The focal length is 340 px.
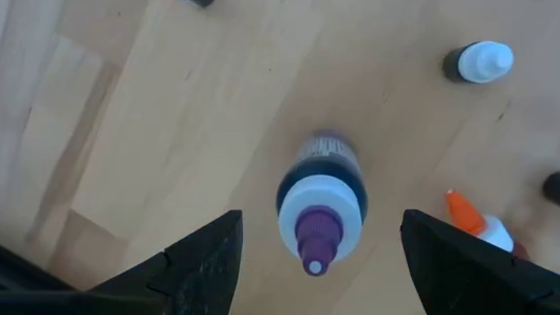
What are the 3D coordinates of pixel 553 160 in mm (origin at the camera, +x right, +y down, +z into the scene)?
(149, 1, 183)

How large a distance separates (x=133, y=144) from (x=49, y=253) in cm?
10.9

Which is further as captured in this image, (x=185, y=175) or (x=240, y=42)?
(x=185, y=175)

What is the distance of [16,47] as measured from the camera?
21.1 cm

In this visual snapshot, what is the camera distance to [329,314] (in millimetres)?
223

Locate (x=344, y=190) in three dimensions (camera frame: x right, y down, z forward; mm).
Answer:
(21, 11, 111)

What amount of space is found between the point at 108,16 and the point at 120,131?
6.7 cm

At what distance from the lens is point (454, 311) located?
0.247 feet

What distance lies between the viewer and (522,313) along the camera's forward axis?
2.20 inches

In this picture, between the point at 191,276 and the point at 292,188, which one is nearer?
the point at 191,276

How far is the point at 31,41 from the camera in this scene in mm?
209

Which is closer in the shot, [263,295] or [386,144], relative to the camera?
[386,144]

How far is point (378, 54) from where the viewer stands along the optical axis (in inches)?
7.25

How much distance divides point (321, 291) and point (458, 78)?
150mm

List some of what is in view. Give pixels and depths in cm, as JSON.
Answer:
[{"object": "dark blue food coloring bottle", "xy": [319, 200], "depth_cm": 10.8}]

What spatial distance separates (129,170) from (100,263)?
0.075m

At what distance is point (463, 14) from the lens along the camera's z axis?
174 millimetres

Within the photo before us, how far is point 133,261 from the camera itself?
0.233 meters
